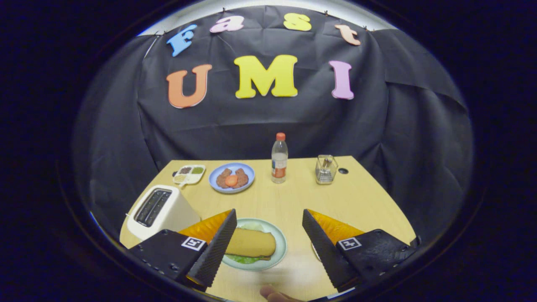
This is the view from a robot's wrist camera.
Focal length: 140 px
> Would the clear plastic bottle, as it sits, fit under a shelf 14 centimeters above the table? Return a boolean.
false
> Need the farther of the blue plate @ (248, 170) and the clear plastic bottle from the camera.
the blue plate
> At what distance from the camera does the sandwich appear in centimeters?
approximately 27.0 centimeters
